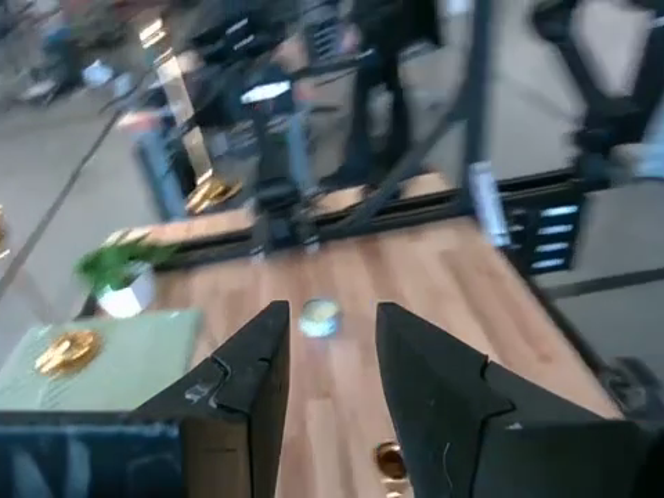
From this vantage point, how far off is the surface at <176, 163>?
~1962 mm
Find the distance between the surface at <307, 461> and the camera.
~530 mm
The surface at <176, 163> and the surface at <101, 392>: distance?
~1667 mm
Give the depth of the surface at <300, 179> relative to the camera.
~799 mm
